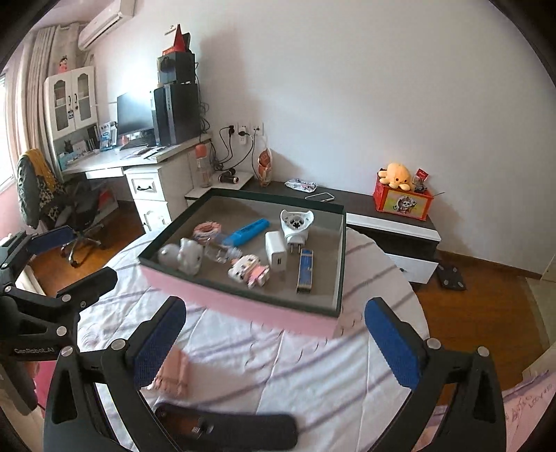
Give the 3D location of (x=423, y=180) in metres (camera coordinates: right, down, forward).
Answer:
(0.923, -0.355, 1.045)

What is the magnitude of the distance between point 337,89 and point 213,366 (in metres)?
1.298

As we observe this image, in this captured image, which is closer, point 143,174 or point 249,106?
point 143,174

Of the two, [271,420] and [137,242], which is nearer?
[271,420]

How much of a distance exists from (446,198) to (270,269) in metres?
1.433

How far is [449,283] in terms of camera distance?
1.106 meters

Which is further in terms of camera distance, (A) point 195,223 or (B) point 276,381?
(A) point 195,223

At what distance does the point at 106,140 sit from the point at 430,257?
2762 millimetres

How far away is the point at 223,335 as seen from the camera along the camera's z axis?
0.240 meters

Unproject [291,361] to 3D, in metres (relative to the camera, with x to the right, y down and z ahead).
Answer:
(0.020, 0.138, 0.213)

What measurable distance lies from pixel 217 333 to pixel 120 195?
8.010 feet

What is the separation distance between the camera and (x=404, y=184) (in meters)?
0.960

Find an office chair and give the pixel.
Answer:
(51, 198)

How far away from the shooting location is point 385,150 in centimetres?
107.2

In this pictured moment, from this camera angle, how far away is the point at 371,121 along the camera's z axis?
1.001 meters

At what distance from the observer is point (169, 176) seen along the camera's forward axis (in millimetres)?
1011

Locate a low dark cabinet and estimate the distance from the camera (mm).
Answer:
(363, 207), 1124 mm

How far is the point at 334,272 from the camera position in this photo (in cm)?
32.0

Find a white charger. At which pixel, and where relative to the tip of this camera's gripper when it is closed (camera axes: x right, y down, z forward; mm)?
[276, 252], offset (4, -16, 171)

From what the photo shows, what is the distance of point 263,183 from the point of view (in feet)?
4.285

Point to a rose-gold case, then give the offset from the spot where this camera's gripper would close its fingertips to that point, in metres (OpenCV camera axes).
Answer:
(174, 375), offset (-0.099, 0.099, 0.035)

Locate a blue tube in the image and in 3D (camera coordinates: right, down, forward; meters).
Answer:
(246, 232), at (-0.047, -0.010, 0.374)
